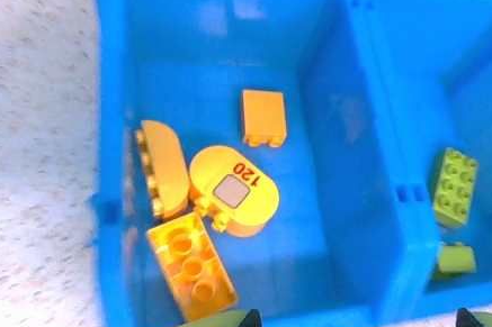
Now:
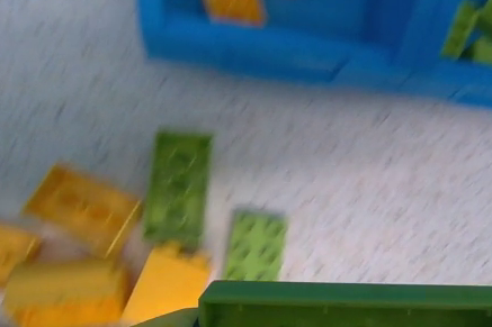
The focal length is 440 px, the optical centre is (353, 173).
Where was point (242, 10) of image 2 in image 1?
[209, 285]
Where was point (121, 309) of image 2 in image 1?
out of view
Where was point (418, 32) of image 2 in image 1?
[395, 297]
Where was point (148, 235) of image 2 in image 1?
out of view
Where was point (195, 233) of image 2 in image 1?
out of view
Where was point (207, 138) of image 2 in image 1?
out of view
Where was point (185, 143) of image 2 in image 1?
out of view
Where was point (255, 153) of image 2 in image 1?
out of view
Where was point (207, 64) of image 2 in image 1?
out of view
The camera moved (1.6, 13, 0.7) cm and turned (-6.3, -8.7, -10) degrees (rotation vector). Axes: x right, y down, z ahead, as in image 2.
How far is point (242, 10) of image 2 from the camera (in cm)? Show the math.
Same point in image 1: (209, 285)
Lens distortion: small
Corrected for the turn = (209, 285) rotated by (6.3, 8.7, 10) degrees = (270, 212)
Parallax in y = 212 - 10 = 202 px
Pixels from centre = 212 - 173 = 39 px
Depth = (focal length * move down - pixels from centre * move ahead) / parallax = (440 * 13 - 39 * 0.7) / 202 = (5720 - 27.3) / 202 = 5692.7 / 202 = 28.2 cm
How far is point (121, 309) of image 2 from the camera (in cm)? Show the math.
Same point in image 1: out of view, so can't triangulate
Depth by eye ~ 21.7 cm
